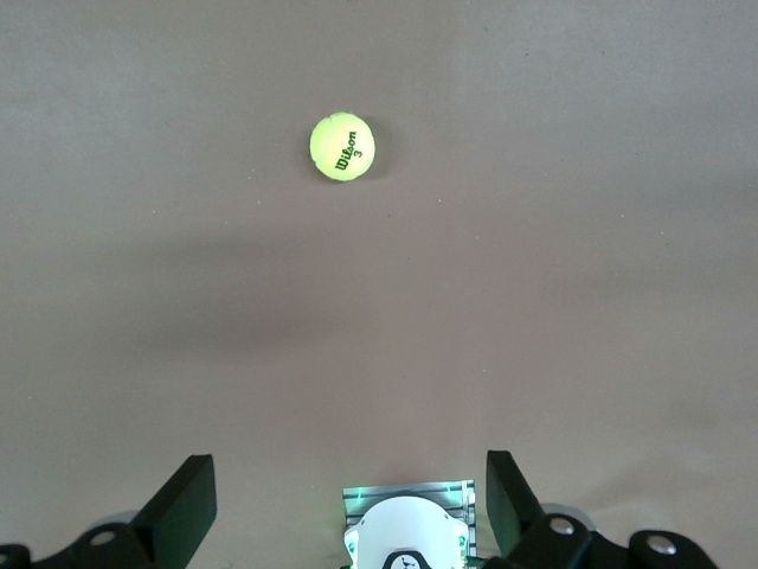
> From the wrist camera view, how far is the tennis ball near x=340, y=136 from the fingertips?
Around 0.361 metres
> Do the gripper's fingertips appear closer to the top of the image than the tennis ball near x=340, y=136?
No
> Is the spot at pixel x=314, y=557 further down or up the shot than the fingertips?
Down
